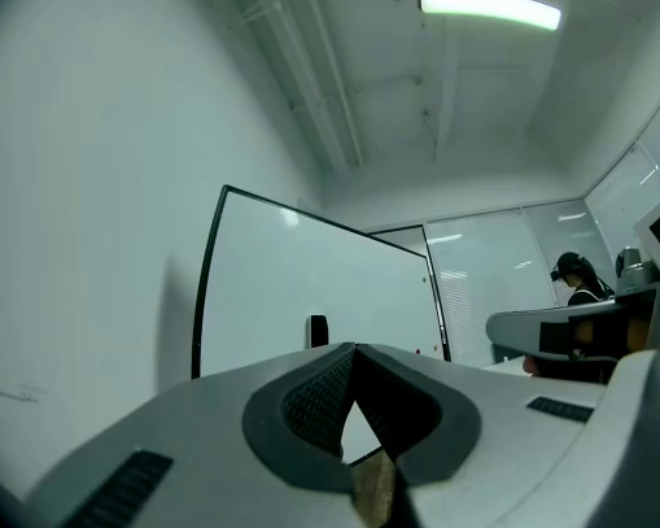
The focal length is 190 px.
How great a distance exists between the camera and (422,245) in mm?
2031

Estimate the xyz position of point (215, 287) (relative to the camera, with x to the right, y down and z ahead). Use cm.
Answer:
(-28.5, 6.1, 46.2)

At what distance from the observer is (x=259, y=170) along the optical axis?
122.2 cm

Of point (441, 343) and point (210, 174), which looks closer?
point (210, 174)

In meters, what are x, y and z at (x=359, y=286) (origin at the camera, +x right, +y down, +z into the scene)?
(0.116, 0.087, 0.759)

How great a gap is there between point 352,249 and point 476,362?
1910 mm

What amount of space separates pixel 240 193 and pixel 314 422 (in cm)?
63.0

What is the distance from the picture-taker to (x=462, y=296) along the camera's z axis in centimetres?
177.2

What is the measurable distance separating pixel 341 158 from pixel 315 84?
947 millimetres

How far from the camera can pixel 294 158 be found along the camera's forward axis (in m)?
1.768

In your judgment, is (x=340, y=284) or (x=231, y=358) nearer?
(x=231, y=358)

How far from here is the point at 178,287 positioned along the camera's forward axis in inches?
24.99

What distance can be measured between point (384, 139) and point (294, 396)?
2.817 metres

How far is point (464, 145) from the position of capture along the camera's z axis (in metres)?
2.070

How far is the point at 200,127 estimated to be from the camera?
0.731 m

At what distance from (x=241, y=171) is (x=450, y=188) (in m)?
2.285

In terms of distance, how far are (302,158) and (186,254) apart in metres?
1.690

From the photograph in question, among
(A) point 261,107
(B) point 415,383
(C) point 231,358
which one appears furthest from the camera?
(A) point 261,107

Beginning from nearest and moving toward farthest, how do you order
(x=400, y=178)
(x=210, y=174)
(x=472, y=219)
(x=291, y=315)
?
(x=291, y=315) < (x=210, y=174) < (x=472, y=219) < (x=400, y=178)

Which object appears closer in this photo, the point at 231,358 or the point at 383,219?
the point at 231,358

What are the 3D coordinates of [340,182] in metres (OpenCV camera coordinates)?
(0.130, -1.120, 2.538)

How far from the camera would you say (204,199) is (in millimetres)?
787

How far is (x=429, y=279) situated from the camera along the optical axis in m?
1.137
